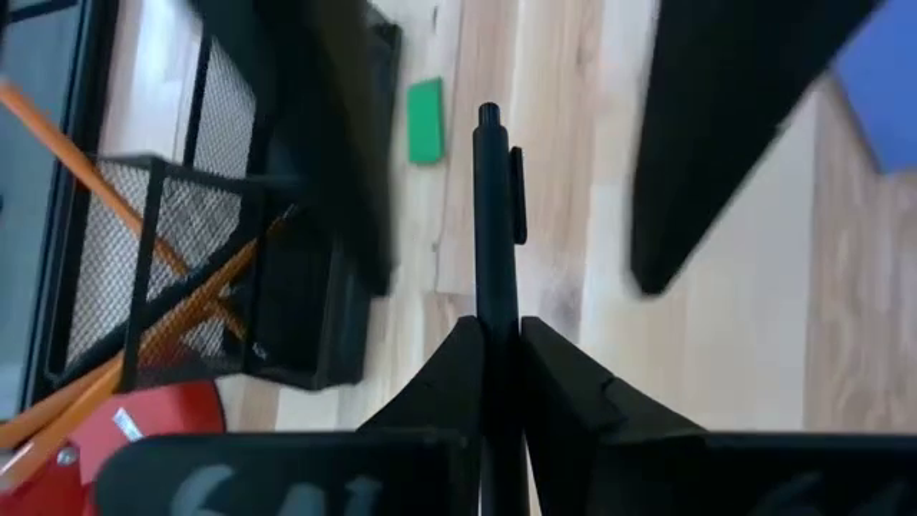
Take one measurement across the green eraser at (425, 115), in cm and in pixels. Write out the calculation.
Real span ≈ 4.9 cm
Edges: (425, 80), (425, 165)
Apparent span = 165 - 80 = 85 px
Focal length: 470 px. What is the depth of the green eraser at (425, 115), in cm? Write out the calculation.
Distance from the camera = focal length × real span / apparent span = 470 × 4.9 / 85 = 27.1 cm
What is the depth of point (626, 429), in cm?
5.9
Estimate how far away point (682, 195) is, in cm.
6.9
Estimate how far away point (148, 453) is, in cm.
3.4
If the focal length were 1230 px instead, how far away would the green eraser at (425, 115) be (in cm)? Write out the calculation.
Distance from the camera = focal length × real span / apparent span = 1230 × 4.9 / 85 = 70.9 cm
